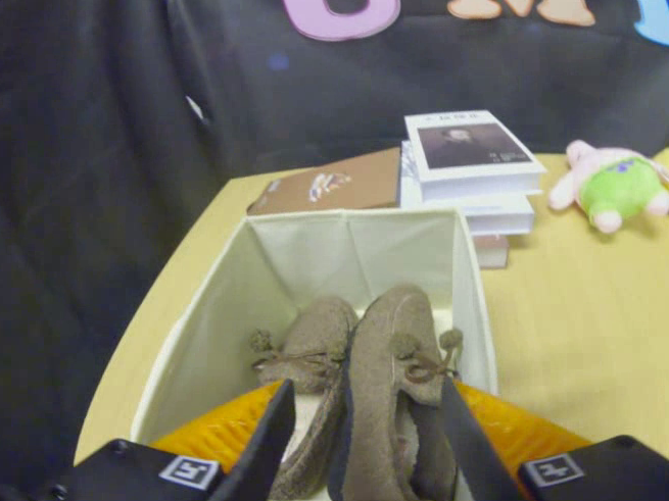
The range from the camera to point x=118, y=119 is 22 inches.
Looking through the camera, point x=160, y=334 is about 19 inches away.
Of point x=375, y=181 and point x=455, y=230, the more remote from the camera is point x=375, y=181.
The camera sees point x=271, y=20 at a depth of 25 inches.
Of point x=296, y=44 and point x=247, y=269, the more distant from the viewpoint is point x=296, y=44.
